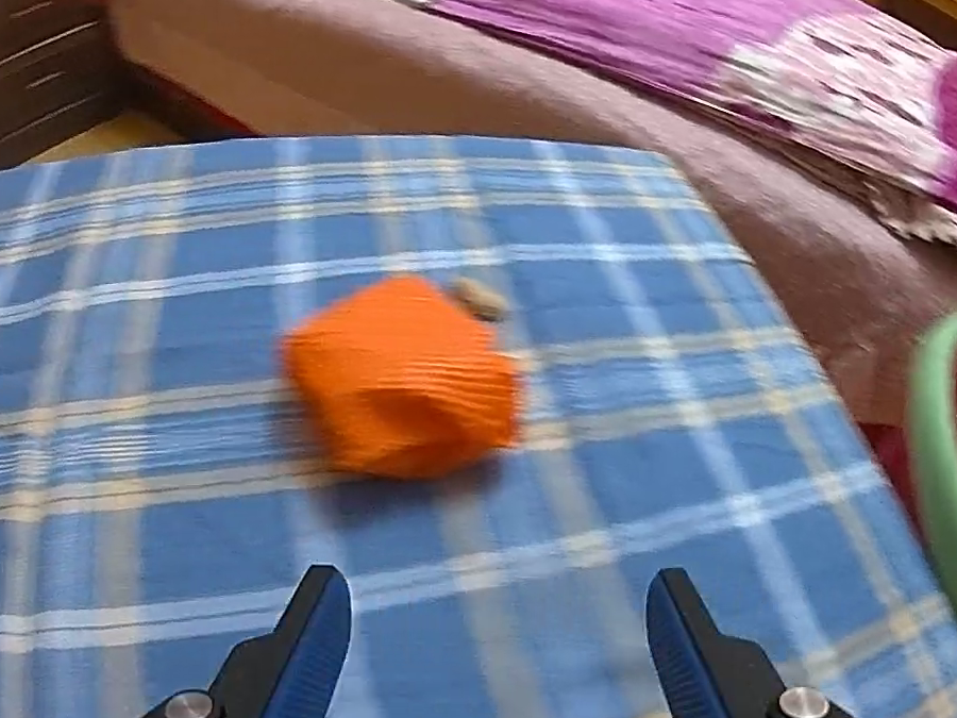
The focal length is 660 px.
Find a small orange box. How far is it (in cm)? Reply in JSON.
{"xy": [404, 383], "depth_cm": 19.7}
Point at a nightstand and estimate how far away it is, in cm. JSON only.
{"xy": [32, 42], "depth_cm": 103.2}
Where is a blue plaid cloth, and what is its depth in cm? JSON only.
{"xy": [20, 445], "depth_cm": 19.5}
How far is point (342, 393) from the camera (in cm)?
19.5
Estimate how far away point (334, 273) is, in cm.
27.8
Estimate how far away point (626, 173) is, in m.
0.382
